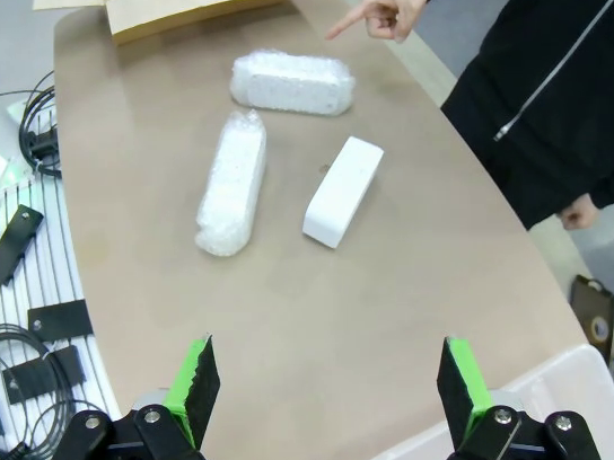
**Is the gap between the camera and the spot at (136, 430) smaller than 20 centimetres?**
Yes

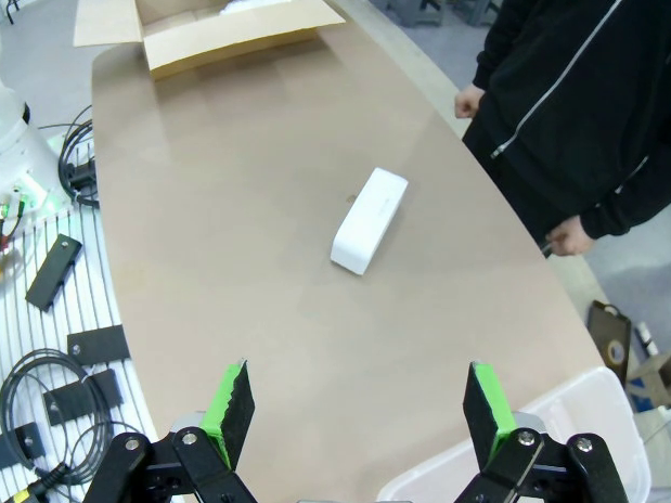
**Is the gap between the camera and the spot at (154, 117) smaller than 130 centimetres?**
Yes

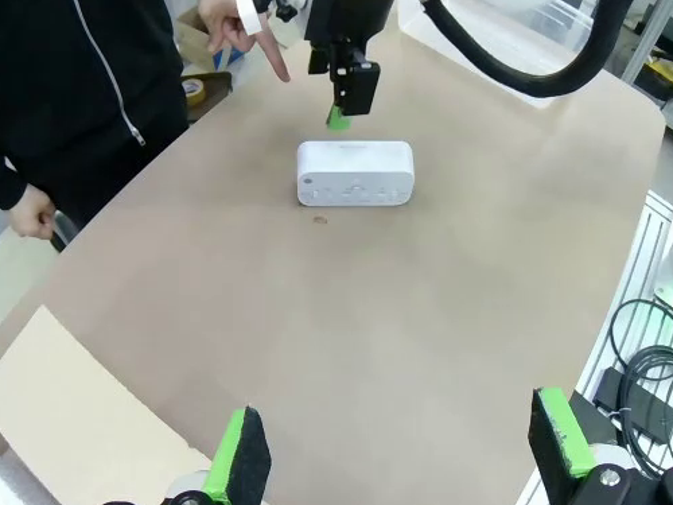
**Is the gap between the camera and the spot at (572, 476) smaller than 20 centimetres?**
Yes

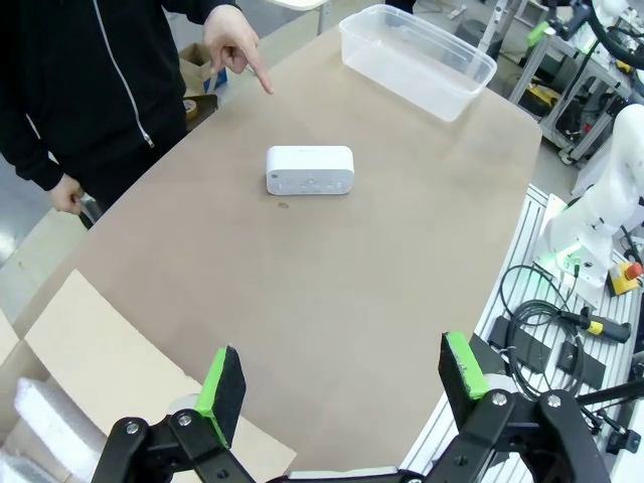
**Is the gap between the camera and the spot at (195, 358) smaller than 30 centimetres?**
No

